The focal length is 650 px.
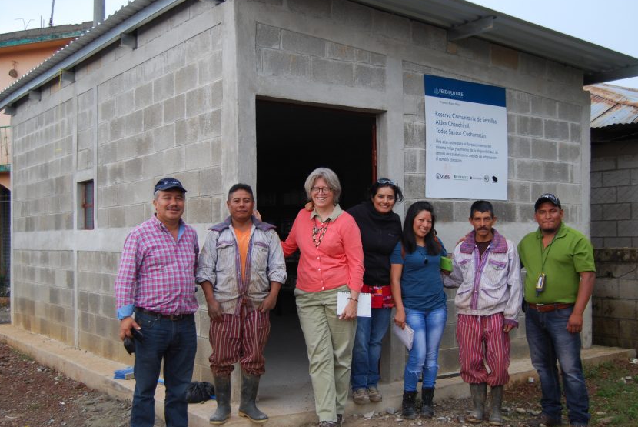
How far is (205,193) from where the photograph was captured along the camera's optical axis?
5.35 metres

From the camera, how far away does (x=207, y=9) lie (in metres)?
5.37

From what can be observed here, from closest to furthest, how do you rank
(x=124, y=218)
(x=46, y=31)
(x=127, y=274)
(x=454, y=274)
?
(x=127, y=274) → (x=454, y=274) → (x=124, y=218) → (x=46, y=31)

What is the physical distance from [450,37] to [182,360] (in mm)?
4027

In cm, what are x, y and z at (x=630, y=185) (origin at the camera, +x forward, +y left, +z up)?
(844, -408, 37)

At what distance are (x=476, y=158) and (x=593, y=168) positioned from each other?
316cm

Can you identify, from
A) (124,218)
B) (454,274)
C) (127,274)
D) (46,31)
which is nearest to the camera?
(127,274)

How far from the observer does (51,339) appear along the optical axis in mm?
8457

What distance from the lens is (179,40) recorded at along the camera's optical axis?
5764mm

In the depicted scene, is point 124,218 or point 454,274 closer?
point 454,274

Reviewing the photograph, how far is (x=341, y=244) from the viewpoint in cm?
471

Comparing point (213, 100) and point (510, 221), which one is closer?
point (213, 100)

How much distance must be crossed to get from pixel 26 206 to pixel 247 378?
615 cm

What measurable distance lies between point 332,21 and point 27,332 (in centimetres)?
650

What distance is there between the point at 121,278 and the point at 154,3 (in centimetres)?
286

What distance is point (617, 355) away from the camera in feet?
24.3

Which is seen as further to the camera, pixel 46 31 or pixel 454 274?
pixel 46 31

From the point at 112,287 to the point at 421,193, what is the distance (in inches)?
131

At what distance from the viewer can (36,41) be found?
1561 cm

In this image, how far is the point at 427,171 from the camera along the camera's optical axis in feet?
20.1

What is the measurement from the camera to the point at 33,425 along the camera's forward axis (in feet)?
18.4

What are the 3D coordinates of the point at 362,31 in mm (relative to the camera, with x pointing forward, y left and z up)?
(5783, -385, 1603)

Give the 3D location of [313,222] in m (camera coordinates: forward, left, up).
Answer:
(4.79, 0.04, -0.07)
